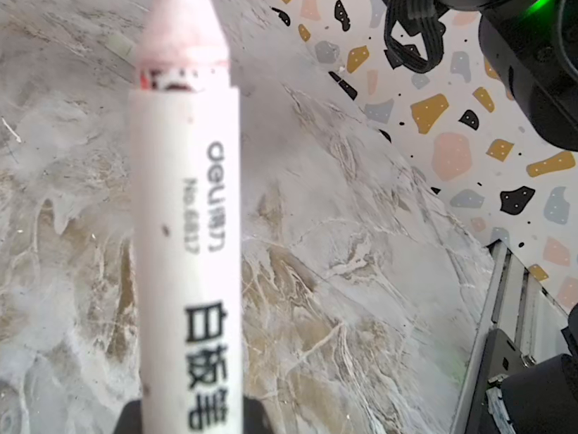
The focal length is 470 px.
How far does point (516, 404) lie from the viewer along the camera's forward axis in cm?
40.9

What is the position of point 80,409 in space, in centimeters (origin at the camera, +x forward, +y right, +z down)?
(20.3, -9.2, 7.8)

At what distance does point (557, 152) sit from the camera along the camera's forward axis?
25.86 inches

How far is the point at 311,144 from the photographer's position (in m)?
0.499

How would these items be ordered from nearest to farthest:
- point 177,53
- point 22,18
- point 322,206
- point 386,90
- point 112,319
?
point 177,53
point 112,319
point 22,18
point 322,206
point 386,90

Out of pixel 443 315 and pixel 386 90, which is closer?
pixel 443 315

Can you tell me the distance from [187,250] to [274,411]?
238mm

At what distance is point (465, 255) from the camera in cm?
59.6

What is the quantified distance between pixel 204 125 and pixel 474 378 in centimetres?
44.4

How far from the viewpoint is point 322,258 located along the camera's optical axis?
0.395m

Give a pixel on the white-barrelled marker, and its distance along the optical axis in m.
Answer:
(185, 194), 0.060 m

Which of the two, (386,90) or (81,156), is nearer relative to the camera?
(81,156)

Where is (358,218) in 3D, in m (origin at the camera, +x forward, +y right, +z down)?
(0.474, 0.060, -0.001)

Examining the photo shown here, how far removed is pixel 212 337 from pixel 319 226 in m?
0.357

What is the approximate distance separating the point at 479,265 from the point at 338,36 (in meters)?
0.347

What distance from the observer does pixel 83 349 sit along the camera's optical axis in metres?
0.217

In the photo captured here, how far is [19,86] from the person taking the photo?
27.0cm

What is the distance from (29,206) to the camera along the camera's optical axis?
0.767 ft
